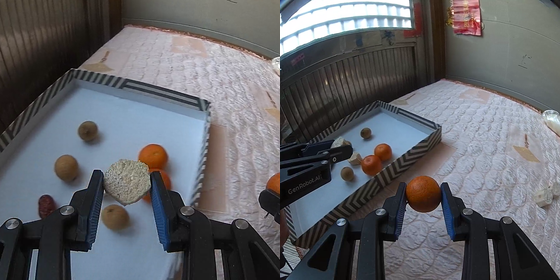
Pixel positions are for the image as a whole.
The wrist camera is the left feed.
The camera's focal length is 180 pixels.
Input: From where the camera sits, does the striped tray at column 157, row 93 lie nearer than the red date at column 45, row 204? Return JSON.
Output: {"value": false}
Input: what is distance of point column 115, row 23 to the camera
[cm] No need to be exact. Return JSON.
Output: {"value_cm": 66}
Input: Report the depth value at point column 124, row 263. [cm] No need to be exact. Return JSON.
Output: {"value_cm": 14}
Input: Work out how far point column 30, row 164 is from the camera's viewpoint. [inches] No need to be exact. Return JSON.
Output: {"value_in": 8}
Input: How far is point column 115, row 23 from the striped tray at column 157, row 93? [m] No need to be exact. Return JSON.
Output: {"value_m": 0.61}
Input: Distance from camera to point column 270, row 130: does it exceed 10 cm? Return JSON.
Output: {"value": true}
